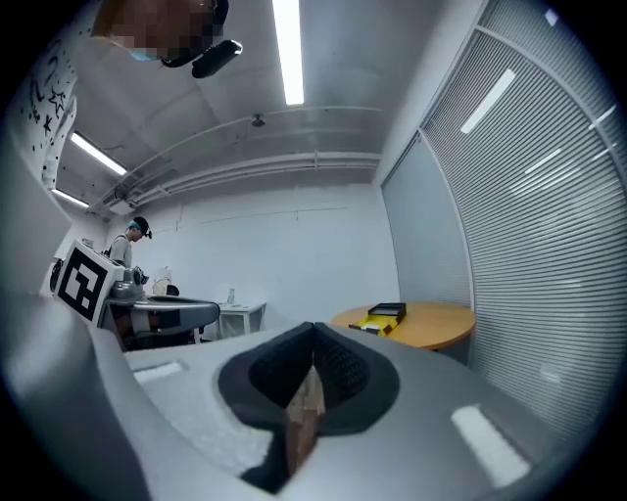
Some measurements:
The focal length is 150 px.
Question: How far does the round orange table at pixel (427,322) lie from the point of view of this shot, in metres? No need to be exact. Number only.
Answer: 0.7

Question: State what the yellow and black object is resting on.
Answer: It is resting on the round wooden table.

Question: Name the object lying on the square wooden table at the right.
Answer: The wooden table at the right is round, not square, and a yellow and black object lies on it.

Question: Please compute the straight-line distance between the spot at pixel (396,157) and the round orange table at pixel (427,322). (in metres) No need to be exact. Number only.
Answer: 1.8

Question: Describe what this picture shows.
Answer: A fisheye view past a gripper's dark jaws shows a white-walled room with a round wooden table, a white table, a person in a dark cap at the left, and a ribbed, translucent partition at the right.

